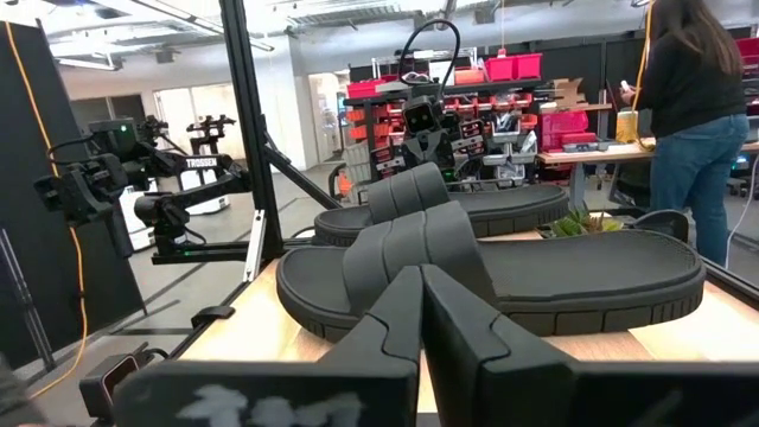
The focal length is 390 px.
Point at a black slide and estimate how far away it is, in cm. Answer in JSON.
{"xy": [607, 282], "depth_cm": 24.1}
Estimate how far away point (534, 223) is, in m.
0.390
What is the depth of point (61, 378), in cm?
184.3
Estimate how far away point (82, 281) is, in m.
2.158
